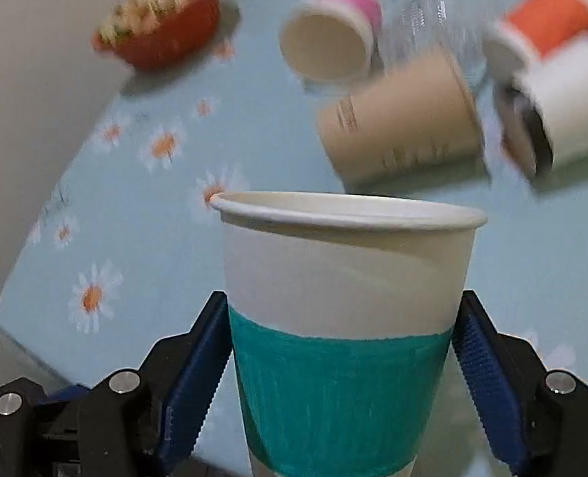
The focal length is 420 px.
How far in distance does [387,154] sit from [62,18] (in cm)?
72.3

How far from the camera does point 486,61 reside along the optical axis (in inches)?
10.15

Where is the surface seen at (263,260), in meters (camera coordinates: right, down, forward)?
(-0.006, 0.005, 0.089)

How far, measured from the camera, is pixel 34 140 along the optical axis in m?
0.629

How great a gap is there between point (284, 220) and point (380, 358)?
0.037 meters

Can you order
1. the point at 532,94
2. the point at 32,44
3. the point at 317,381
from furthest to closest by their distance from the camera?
the point at 32,44
the point at 532,94
the point at 317,381

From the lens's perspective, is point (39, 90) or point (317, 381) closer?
point (317, 381)

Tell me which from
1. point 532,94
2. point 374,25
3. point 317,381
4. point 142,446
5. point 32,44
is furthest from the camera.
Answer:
point 32,44

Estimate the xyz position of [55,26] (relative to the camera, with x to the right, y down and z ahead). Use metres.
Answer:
(-0.453, -0.371, 0.615)

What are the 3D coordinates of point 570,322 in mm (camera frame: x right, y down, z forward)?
(135, 45, 174)

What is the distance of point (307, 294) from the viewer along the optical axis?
86 millimetres

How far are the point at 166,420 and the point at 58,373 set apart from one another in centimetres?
28.3

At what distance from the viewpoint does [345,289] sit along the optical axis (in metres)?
0.084

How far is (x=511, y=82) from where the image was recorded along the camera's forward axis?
7.82 inches

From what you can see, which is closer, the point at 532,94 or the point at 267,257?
the point at 267,257

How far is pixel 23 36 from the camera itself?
56.0cm

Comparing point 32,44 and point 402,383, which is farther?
point 32,44

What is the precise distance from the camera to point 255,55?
15.93 inches

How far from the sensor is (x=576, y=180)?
20.7 cm

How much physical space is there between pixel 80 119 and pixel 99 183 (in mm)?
419

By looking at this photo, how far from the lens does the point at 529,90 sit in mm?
186

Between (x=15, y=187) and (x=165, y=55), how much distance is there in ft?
1.298

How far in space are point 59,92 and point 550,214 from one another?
0.777 m
